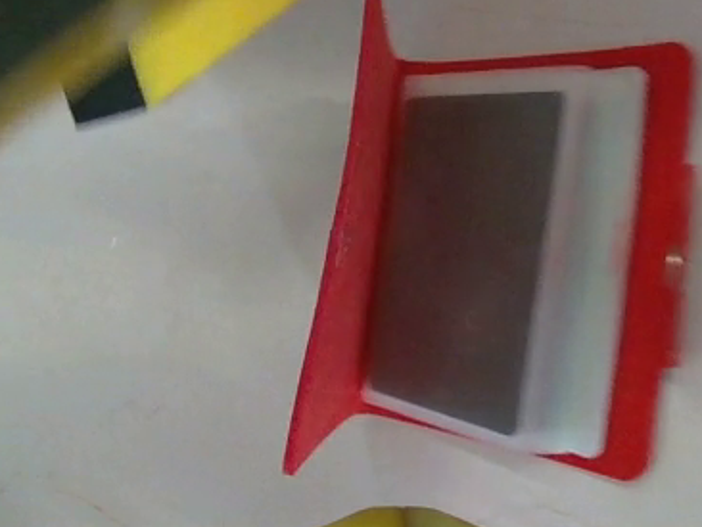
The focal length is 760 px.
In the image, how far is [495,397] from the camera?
0.618 ft

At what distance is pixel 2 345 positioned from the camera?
37.6cm

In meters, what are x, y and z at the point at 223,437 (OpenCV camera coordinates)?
(-0.046, 0.063, 0.274)

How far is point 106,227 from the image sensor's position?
0.33m

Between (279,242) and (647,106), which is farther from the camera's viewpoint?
(279,242)

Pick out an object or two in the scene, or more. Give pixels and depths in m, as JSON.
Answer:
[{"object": "dark-faced card", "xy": [465, 248], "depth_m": 0.198}, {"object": "card holder", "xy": [647, 278], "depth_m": 0.179}]

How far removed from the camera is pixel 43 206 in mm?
360

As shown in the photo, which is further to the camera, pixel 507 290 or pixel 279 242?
pixel 279 242

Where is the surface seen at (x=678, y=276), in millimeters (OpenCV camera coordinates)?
(79, 3, 177)

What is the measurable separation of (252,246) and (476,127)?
103mm

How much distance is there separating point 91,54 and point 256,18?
116 millimetres

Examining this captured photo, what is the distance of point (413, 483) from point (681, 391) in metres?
0.08

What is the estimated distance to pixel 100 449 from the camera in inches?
12.66

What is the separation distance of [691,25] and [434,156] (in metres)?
0.07

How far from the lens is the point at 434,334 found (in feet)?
0.67

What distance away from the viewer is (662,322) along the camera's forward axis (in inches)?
6.96

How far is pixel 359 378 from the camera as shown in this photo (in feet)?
0.72
